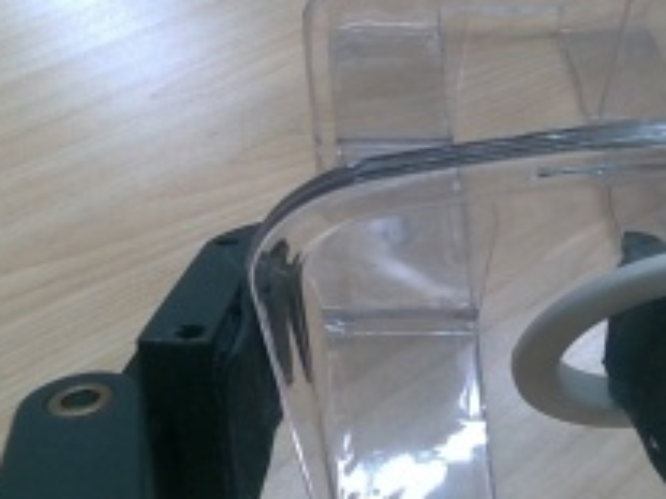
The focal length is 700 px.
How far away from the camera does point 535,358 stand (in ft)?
0.313

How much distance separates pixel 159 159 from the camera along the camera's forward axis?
0.283 metres

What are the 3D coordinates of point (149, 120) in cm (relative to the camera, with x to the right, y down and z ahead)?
(-7.4, -5.2, 29.8)

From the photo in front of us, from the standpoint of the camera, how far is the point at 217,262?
100 mm

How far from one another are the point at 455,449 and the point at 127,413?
140mm

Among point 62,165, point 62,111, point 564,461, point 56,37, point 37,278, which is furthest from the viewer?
point 56,37

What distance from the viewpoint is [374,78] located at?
301 mm

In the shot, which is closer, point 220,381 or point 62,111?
point 220,381

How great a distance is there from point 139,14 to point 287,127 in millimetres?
111

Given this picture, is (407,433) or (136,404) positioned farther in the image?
(407,433)

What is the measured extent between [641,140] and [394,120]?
0.681 feet

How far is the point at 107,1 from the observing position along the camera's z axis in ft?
1.163

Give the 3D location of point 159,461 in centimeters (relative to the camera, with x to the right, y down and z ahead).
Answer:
(-2.0, 2.5, 8.2)

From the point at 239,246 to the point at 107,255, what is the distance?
0.163m

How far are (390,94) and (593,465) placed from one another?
17.1 cm

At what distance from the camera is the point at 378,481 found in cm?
19.2

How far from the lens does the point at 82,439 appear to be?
71 mm

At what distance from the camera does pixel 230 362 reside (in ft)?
0.271

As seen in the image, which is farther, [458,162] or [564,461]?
[564,461]

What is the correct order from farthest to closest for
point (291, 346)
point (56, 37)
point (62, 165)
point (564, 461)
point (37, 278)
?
1. point (56, 37)
2. point (62, 165)
3. point (37, 278)
4. point (564, 461)
5. point (291, 346)

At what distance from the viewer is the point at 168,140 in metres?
0.289

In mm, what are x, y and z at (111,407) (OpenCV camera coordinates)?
(-23, 17, 76)

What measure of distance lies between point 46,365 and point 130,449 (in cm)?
17.4
